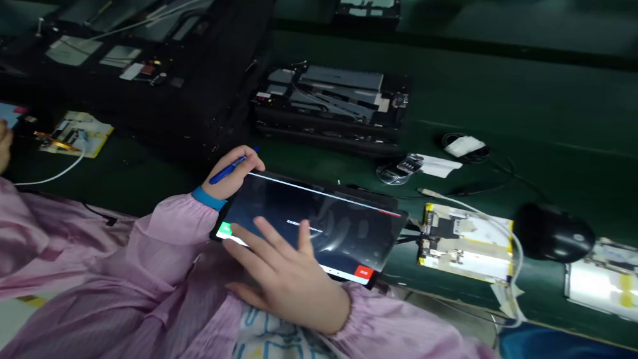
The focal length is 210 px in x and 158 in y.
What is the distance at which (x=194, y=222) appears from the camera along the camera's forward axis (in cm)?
23.8

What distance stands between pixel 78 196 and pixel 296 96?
0.51 m

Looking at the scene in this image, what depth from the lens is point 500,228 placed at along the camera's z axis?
1.371ft

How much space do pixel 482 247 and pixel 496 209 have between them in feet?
0.29

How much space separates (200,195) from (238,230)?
9.9 centimetres

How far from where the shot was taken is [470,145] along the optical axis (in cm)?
45.2

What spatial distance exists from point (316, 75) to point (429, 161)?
10.94 inches

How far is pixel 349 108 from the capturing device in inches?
14.36

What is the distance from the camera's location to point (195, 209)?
24.4 cm

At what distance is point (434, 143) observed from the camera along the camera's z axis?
0.48m

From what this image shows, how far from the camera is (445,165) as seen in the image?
0.42 meters

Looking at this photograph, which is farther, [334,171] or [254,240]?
[334,171]

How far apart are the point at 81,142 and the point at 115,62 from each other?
337 mm

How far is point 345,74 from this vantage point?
398 mm

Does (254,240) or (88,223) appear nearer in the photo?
(254,240)

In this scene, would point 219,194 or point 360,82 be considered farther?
point 360,82

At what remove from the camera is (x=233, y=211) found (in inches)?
11.06

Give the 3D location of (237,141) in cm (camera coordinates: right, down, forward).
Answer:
(-13.7, -8.6, 32.9)

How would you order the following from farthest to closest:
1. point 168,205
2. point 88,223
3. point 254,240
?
point 88,223
point 168,205
point 254,240

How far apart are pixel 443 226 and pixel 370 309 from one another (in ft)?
0.75

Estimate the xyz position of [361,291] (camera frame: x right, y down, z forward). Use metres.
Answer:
(0.043, 0.162, 0.242)

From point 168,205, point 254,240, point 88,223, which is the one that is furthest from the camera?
point 88,223

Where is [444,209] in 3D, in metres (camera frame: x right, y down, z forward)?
(0.192, 0.066, 0.410)
